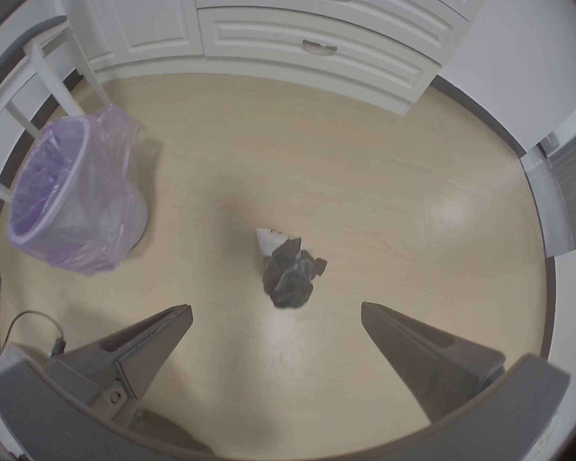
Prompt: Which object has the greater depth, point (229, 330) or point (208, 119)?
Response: point (208, 119)

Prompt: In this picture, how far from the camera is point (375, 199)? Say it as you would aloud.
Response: forty-six centimetres

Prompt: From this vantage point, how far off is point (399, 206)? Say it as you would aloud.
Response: forty-seven centimetres

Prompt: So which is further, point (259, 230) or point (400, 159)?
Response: point (400, 159)

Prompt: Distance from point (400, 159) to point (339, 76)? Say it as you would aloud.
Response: thirty-five centimetres

